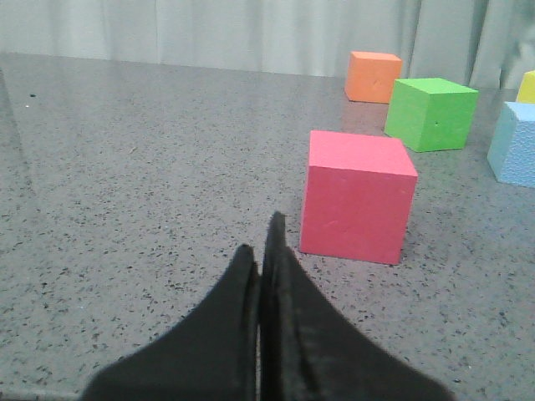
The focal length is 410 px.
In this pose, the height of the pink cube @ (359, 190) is 2.4 inches.
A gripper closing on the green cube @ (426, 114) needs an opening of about 3.3 inches.
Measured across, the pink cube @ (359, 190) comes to 2.4 inches.
